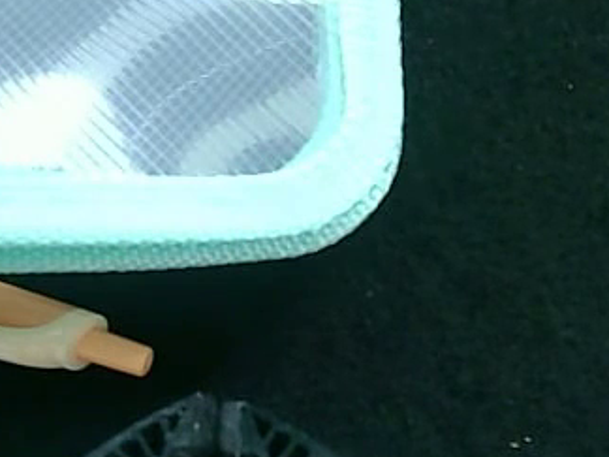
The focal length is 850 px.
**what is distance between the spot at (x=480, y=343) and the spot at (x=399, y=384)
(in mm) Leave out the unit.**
21

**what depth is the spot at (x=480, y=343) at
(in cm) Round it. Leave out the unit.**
20

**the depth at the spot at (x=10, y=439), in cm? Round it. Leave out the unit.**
19

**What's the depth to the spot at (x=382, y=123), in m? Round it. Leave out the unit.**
0.14

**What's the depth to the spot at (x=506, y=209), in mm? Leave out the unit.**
202

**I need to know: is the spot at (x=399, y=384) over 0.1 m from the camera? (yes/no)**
Yes

